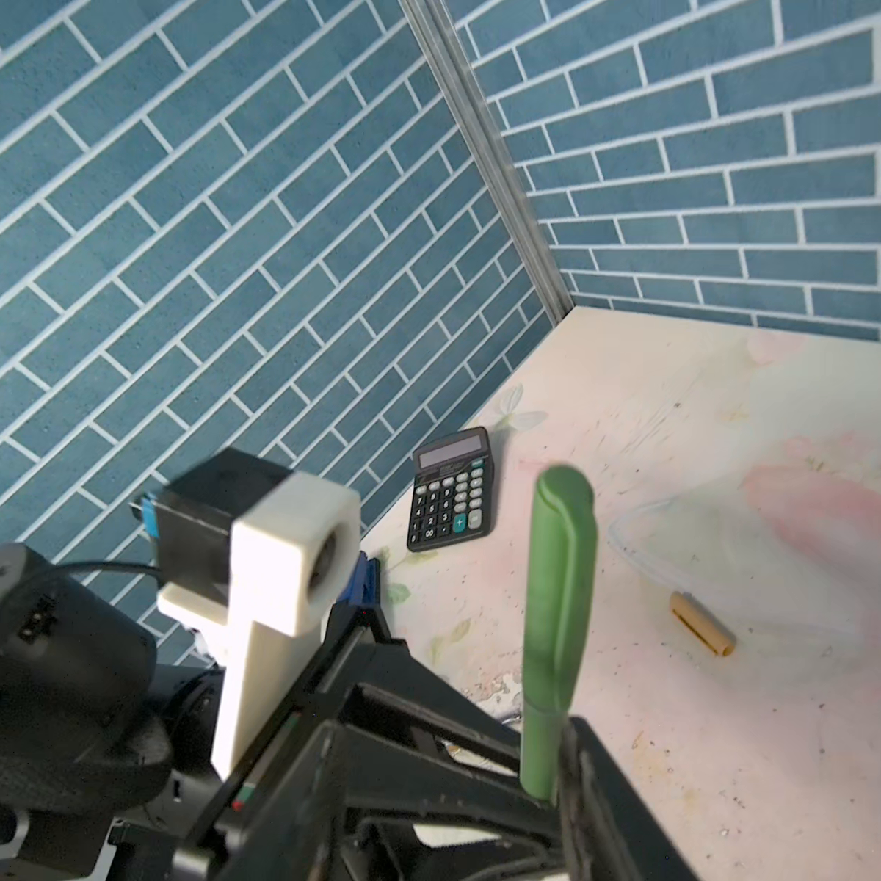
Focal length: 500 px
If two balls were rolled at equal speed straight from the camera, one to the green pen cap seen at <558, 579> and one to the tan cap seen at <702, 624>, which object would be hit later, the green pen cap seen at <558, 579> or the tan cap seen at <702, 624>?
The tan cap
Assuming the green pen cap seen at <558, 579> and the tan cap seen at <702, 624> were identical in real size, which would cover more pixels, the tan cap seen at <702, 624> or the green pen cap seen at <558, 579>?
The green pen cap
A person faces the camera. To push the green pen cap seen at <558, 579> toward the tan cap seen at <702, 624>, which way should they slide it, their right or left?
Left
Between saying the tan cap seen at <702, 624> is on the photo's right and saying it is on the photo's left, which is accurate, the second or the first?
The first
